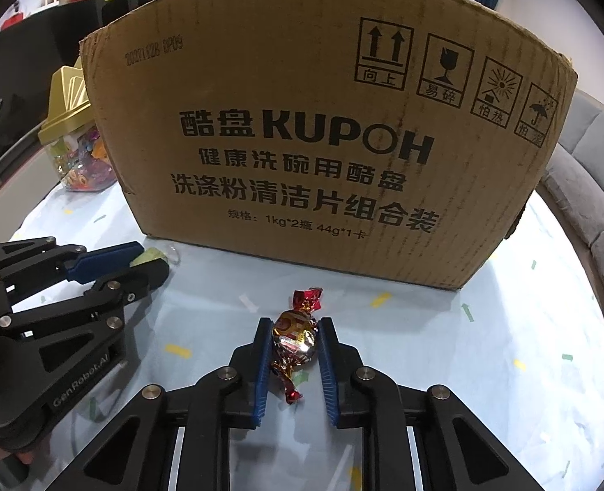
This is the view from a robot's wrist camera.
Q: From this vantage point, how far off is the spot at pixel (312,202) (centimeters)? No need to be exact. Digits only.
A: 11
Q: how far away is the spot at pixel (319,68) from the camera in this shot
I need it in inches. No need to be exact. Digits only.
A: 3
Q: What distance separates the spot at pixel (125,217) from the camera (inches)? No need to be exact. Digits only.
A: 7
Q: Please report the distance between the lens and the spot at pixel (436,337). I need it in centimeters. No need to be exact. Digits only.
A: 12
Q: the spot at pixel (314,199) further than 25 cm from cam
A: no
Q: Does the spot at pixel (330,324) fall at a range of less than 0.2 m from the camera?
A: yes
